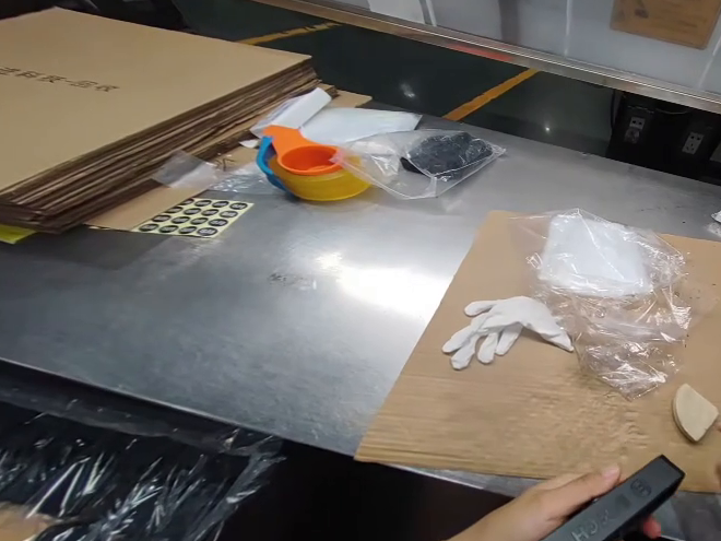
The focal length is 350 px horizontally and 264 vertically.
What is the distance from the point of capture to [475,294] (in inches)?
17.88

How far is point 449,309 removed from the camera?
1.490ft

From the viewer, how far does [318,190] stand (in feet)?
2.136

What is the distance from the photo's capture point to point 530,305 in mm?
396

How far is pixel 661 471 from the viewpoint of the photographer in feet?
0.559

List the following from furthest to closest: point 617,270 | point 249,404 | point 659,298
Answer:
point 249,404
point 617,270
point 659,298

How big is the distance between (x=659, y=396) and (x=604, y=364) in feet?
0.260

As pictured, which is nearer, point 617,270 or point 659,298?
point 659,298

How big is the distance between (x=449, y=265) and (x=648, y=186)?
40.9 centimetres

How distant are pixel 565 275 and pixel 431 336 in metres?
0.189

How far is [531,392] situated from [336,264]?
1.083ft

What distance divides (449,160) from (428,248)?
0.203 meters

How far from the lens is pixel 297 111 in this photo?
0.757 metres

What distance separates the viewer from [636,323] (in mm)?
338

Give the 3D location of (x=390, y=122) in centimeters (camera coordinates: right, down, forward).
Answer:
(4.2, -35.0, 72.9)

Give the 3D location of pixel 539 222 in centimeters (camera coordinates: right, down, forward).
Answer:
(22.2, -9.7, 48.9)

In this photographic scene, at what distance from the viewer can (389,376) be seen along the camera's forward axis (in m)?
0.426

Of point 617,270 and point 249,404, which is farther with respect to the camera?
point 249,404

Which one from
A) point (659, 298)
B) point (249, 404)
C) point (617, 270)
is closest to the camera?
point (659, 298)

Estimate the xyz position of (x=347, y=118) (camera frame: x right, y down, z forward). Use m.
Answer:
(-0.022, -0.355, 0.766)

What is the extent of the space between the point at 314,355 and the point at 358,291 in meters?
0.104

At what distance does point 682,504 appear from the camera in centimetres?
22.1

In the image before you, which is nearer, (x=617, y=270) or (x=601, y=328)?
(x=601, y=328)
